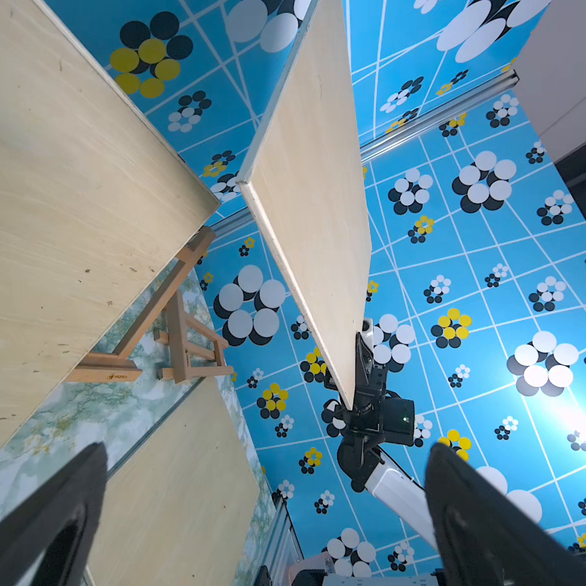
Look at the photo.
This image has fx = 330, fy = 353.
How far off are the gripper fingertips from the small easel located at (102,367)? No need to be exact. 41 centimeters.
